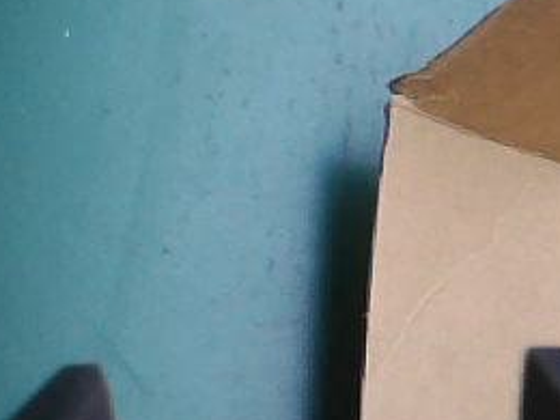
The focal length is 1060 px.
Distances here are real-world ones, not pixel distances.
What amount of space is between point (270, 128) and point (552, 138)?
99mm

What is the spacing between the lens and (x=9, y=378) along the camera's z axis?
320 mm

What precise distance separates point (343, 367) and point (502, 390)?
5.6 centimetres

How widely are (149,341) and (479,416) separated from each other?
11.2 cm

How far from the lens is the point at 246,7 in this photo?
370mm

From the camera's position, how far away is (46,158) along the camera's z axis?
1.109 ft

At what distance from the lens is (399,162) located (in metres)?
0.370

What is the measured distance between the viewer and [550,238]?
14.97 inches

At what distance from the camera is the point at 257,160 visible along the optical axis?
1.173ft

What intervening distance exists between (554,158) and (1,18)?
199 millimetres

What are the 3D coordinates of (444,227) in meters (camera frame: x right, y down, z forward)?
(0.057, 0.006, 0.369)

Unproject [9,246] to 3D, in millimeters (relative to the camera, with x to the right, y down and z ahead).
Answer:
(-82, 11, 329)

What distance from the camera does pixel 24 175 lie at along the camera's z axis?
0.335 meters

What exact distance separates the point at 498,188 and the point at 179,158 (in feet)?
0.377

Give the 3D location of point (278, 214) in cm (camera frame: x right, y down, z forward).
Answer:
(0.0, 0.1, 35.5)

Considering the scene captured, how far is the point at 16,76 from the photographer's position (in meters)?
0.342

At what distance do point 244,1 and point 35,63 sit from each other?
7.6 cm

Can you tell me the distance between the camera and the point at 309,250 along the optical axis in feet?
1.164
